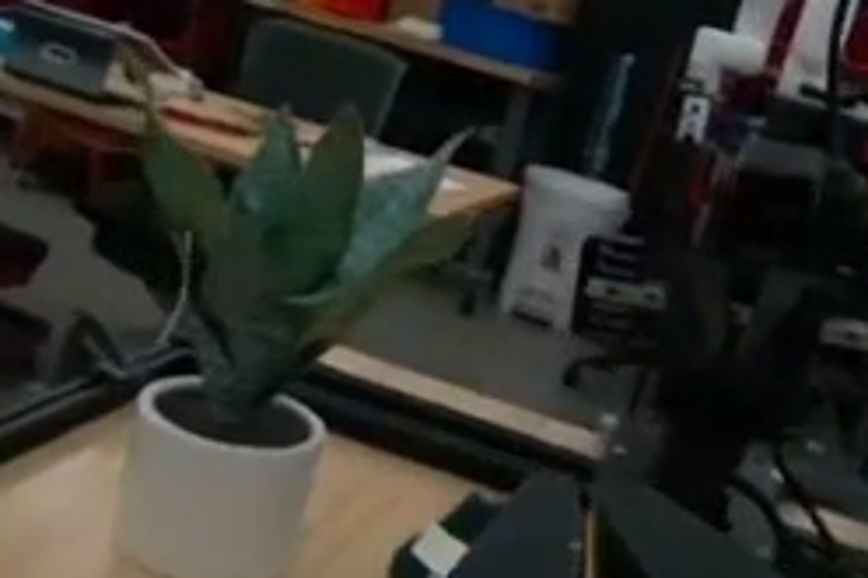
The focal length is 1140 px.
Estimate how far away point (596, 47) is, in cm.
486.2
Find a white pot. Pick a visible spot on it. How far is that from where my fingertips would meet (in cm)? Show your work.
Where the fingertips would meet: at (588, 538), depth ≈ 11.0 cm
White pot: at (215, 499), depth ≈ 55.0 cm
Ahead = object depth - fingertip depth = 55.0 - 11.0 = 44.0 cm
Right of the fingertips ≈ -14.0 cm
Down from the fingertips ≈ 5.8 cm
Total distance = √(ahead² + right² + down²) = √(44.0² + (-14.0)² + 5.8²) = 46.5 cm
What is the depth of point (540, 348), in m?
4.82
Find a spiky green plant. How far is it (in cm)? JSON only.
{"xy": [309, 236], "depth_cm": 54.6}
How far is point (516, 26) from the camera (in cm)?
467.6
